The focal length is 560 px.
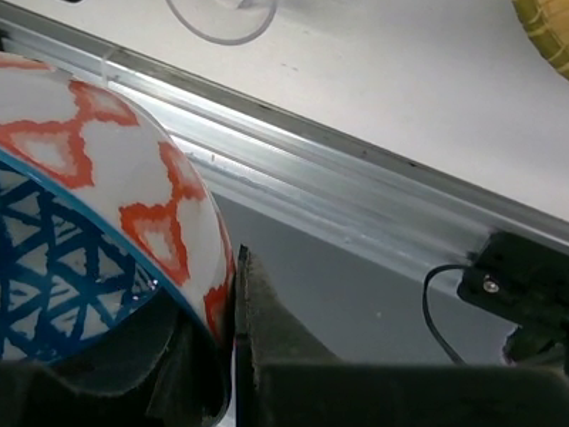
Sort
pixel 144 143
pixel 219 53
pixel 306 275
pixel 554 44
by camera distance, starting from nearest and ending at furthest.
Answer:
pixel 144 143, pixel 554 44, pixel 219 53, pixel 306 275

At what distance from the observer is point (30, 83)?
10.3 cm

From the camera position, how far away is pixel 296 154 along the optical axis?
0.40m

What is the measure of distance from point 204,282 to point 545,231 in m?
0.32

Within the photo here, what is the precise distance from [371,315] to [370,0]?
273 millimetres

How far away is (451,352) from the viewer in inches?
18.64

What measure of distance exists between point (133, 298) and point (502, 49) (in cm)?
23.6

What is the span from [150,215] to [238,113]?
1.004 feet

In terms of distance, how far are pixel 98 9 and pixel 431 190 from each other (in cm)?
26.4

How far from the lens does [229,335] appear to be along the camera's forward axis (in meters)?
0.09

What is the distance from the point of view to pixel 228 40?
1.151ft

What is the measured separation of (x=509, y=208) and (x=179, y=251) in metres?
0.31

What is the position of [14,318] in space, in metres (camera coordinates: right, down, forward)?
(-0.085, 0.033, 0.170)

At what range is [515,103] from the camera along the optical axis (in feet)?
1.04

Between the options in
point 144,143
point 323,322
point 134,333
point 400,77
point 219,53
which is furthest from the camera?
point 323,322

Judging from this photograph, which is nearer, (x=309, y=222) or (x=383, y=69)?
(x=383, y=69)

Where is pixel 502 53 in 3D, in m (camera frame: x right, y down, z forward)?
(0.115, -0.085, 0.301)

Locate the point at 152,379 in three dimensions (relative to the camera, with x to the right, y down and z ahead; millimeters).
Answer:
(-16, 20, 69)

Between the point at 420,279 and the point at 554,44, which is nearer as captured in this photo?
the point at 554,44

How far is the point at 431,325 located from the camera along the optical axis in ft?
1.52

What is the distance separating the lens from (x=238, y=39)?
355 millimetres

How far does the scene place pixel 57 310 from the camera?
0.17 metres

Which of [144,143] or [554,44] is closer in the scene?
[144,143]
